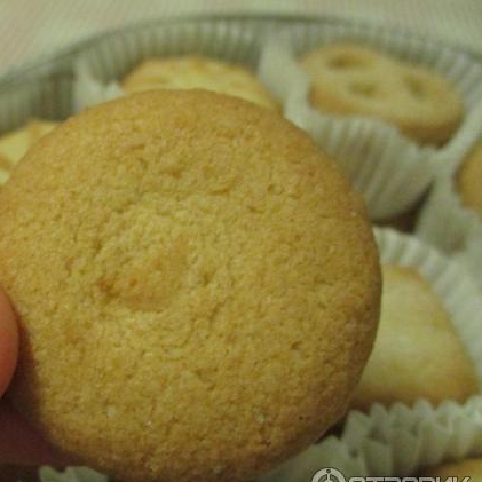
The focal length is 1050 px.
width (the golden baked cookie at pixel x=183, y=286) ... 45 mm
